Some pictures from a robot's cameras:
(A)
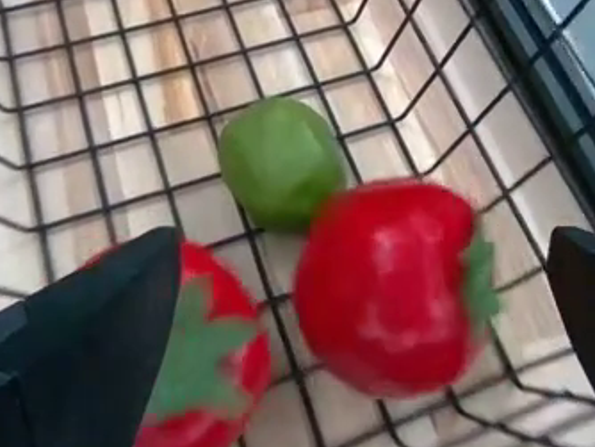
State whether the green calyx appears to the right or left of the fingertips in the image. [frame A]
right
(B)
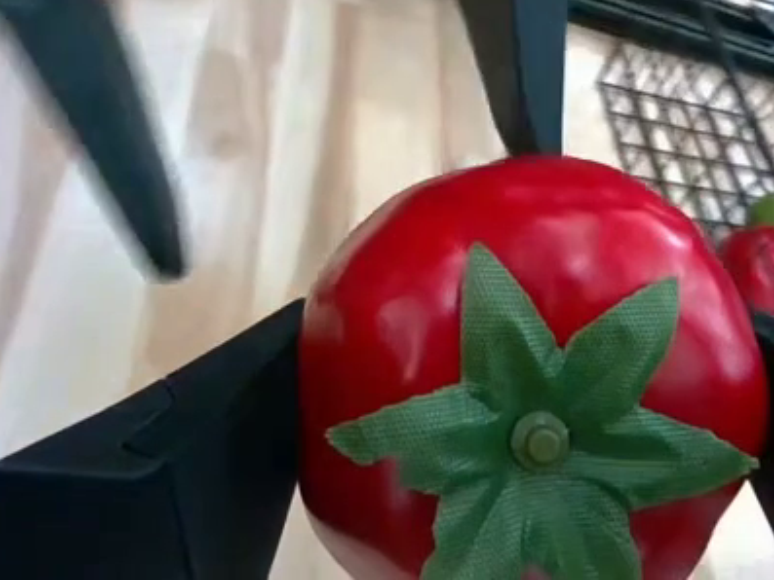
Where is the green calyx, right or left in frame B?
right
